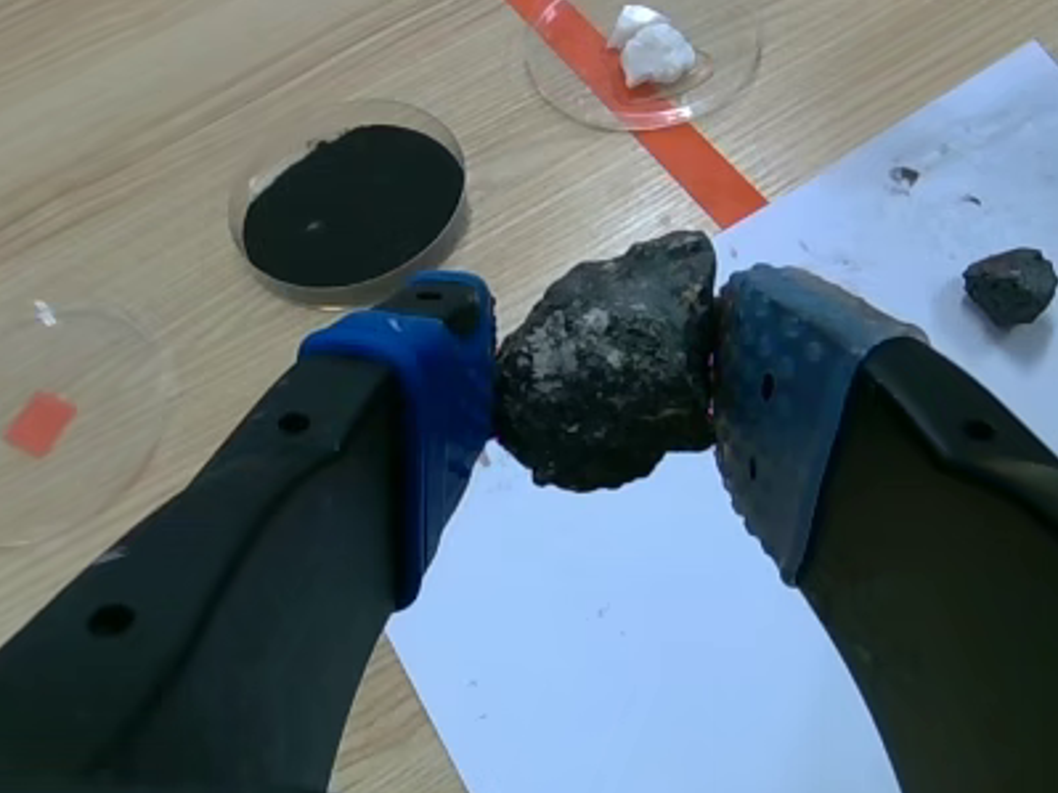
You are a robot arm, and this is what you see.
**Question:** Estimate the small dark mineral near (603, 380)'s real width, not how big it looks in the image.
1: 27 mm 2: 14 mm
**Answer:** 1

